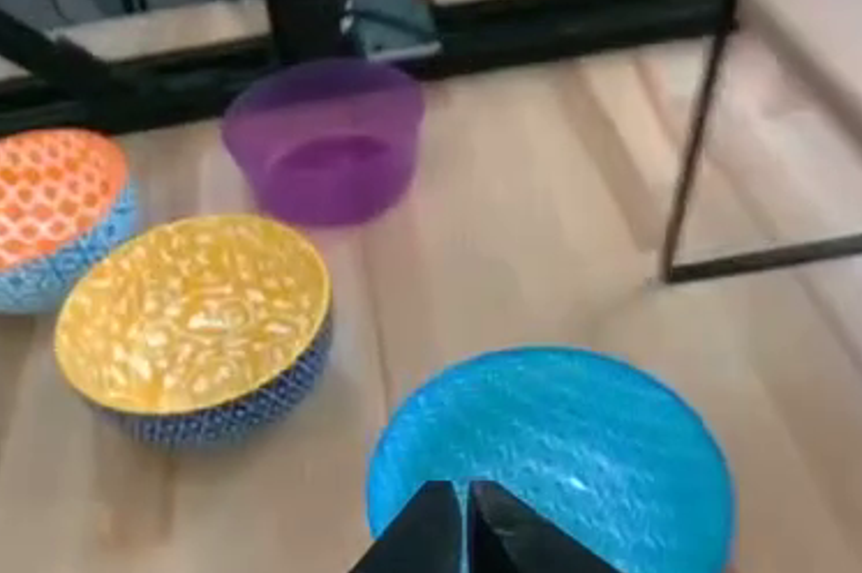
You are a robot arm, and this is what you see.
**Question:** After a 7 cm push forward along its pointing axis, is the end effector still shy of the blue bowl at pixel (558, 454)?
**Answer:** yes

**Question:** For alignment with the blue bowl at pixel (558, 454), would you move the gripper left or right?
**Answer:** right

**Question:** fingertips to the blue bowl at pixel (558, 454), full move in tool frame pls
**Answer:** 4.6 cm right, 5.8 cm down, 15.3 cm forward

